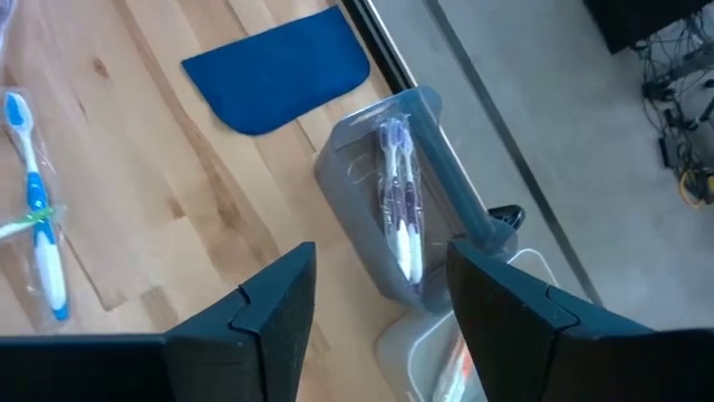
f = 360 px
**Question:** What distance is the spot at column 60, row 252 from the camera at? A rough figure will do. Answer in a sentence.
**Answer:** Along the camera's viewing axis, the spot at column 60, row 252 is 285 mm out.

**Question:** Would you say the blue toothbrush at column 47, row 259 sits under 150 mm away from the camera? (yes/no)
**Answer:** no

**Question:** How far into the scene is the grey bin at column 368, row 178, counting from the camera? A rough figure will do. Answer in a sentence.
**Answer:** Relative to the camera, the grey bin at column 368, row 178 sits at a depth of 405 mm.

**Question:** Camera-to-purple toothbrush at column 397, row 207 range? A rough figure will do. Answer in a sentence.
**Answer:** In camera coordinates, the purple toothbrush at column 397, row 207 has a depth of 374 mm.

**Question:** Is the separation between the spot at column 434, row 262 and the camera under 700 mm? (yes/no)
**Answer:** yes

